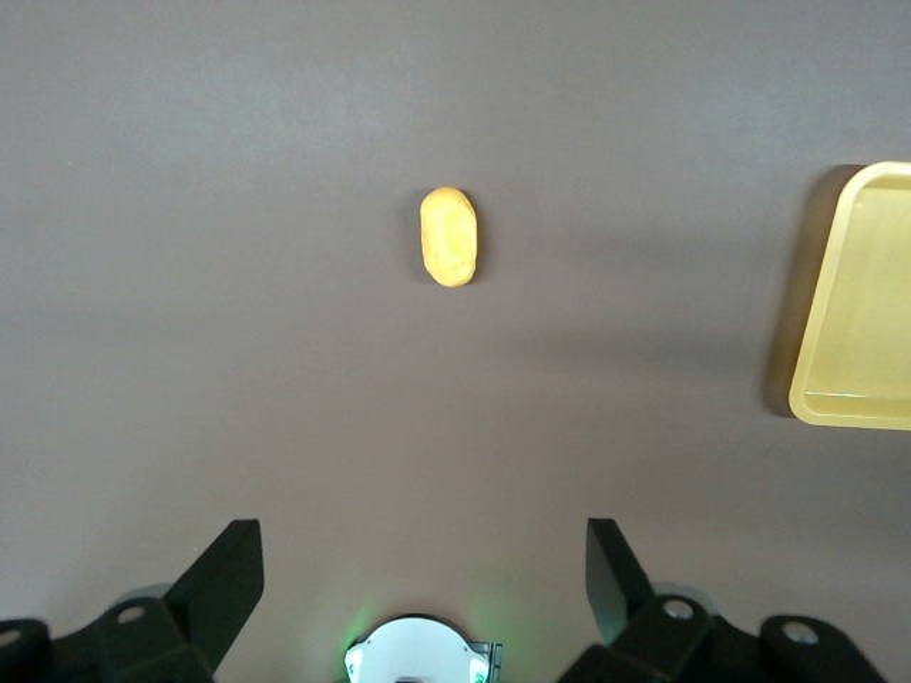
Give an estimate of the overall length of the potato at 449,236. Round it.
roughly 9 centimeters
How wide is the potato at 449,236, for grasping purposes? Round it.
roughly 5 centimeters
